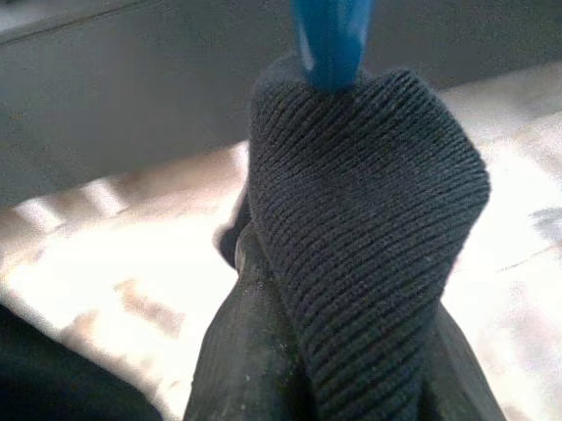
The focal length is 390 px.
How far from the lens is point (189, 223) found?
0.983m

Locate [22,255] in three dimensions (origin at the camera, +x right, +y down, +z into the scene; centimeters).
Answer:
(-66.8, 11.6, 101.3)

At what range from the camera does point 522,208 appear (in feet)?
2.759

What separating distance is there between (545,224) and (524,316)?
0.225 m

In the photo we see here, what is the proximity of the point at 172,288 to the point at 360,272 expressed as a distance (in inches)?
34.87

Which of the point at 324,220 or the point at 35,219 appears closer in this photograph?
the point at 324,220

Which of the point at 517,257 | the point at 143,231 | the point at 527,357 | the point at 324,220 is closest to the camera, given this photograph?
the point at 324,220

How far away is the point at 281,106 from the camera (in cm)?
6.7

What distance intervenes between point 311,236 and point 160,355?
2.723 ft

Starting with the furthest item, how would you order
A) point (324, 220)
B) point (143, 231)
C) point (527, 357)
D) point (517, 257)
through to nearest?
point (143, 231) → point (517, 257) → point (527, 357) → point (324, 220)

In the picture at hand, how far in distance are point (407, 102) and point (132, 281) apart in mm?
937

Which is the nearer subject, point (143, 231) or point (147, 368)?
point (147, 368)

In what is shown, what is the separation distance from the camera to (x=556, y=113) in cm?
97.0

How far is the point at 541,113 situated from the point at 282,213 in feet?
3.802

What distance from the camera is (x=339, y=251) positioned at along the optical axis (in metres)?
0.057

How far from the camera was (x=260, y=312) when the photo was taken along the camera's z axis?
61 millimetres

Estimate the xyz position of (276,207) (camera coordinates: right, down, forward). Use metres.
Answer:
(-0.001, -0.001, 0.065)

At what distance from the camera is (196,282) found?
2.901 feet

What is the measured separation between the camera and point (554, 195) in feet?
2.769

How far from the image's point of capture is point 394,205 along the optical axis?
60mm

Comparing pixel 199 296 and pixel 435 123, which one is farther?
pixel 199 296

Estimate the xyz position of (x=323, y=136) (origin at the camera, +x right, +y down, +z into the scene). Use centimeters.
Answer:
(0.7, -1.2, 6.5)
